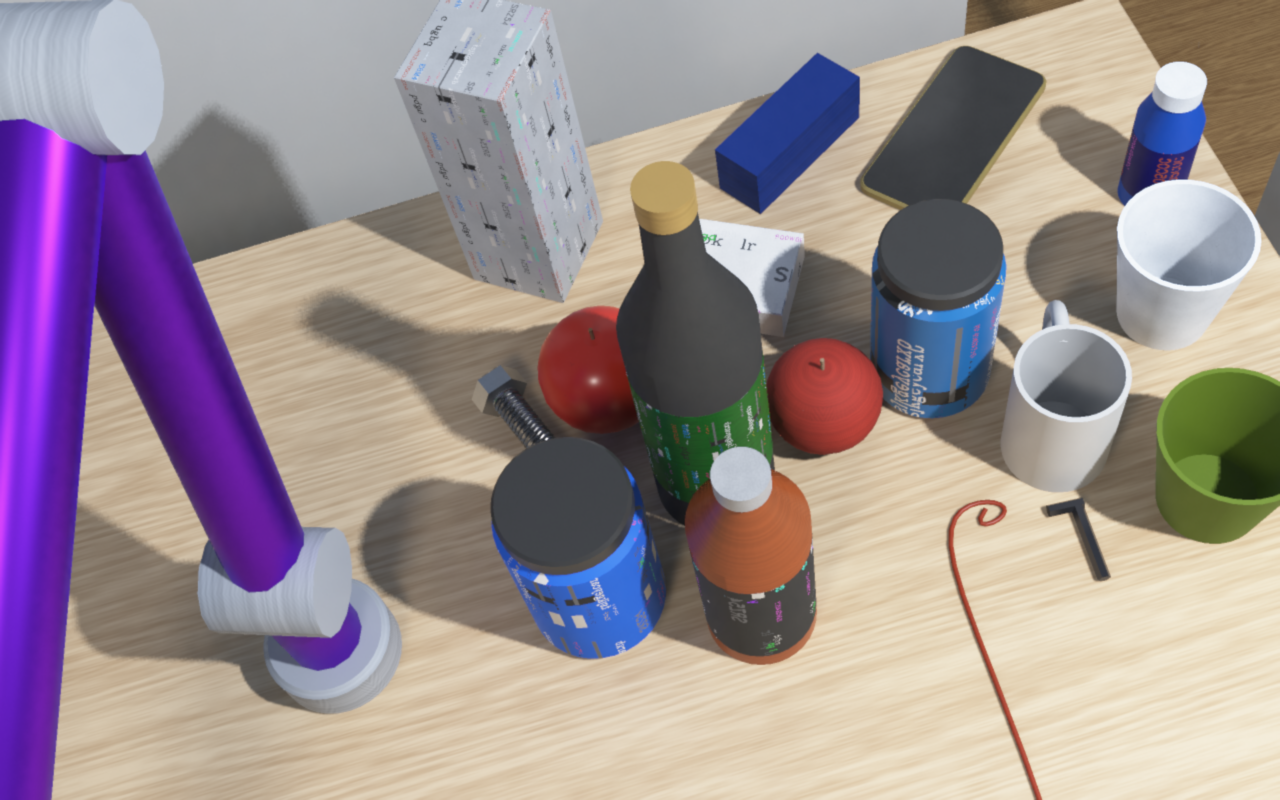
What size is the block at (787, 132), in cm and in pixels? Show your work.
Physical span: about 12.1 cm
Endpoints: (727, 192), (850, 72)
Span in the image = sqrt((850 - 727)^2 + (192 - 72)^2) = 172 px
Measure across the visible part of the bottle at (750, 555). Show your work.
Physical span: about 6.3 cm
Endpoints: (692, 560), (812, 551)
Span in the image = sqrt((812 - 692)^2 + (560 - 551)^2) = 120 px
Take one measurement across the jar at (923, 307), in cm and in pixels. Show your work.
Physical span: about 7.4 cm
Endpoints: (871, 307), (1000, 309)
Span in the image = sqrt((1000 - 871)^2 + (309 - 307)^2) = 129 px
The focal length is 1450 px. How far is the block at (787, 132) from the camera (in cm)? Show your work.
Depth = focal length * physical span / span in the image = 1450 * 12.1 / 172 = 102.0 cm
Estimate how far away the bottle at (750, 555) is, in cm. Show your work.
Depth = focal length * physical span / span in the image = 1450 * 6.3 / 120 = 76.1 cm
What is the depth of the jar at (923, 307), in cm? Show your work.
Depth = focal length * physical span / span in the image = 1450 * 7.4 / 129 = 83.2 cm
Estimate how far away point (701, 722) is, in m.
0.851
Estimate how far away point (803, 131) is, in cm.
100.5
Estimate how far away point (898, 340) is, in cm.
86.1
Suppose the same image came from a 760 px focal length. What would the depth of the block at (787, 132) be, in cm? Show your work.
Depth = focal length * physical span / span in the image = 760 * 12.1 / 172 = 53.5 cm
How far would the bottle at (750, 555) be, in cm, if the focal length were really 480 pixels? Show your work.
Depth = focal length * physical span / span in the image = 480 * 6.3 / 120 = 25.2 cm
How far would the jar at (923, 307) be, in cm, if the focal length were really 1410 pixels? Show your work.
Depth = focal length * physical span / span in the image = 1410 * 7.4 / 129 = 80.9 cm
